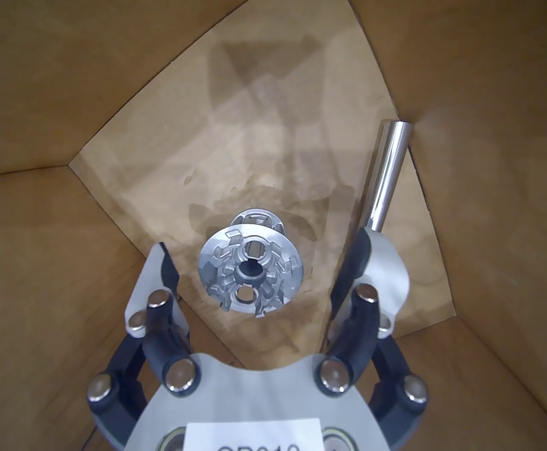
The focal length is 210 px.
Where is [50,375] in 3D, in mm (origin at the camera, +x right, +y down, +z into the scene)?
(-114, 81, 98)

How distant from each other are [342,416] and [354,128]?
0.152m

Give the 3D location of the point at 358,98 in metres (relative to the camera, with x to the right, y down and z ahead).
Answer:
(0.060, -0.082, 0.134)

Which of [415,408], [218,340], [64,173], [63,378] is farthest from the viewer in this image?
[218,340]

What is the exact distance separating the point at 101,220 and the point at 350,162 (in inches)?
8.06

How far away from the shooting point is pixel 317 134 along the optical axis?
14.4 cm

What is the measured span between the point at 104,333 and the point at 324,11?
24.9 centimetres

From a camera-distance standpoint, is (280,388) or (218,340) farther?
(218,340)

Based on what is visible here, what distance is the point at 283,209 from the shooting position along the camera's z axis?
0.545 ft

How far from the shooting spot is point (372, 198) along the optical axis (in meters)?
0.144

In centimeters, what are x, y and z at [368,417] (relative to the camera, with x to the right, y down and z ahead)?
(3.1, 6.0, 6.0)

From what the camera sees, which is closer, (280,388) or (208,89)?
(280,388)

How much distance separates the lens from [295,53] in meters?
0.126

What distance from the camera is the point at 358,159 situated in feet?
0.486

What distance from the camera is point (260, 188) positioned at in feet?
0.530

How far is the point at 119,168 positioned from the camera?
16.1 centimetres

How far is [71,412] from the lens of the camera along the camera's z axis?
0.098 m

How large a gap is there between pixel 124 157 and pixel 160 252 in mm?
108

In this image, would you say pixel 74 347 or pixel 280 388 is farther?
pixel 74 347

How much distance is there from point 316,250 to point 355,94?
0.388 feet

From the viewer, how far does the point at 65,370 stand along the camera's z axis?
0.105 m

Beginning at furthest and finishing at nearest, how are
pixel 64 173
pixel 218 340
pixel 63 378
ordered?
pixel 218 340
pixel 64 173
pixel 63 378

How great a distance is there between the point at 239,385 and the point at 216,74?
16.7cm
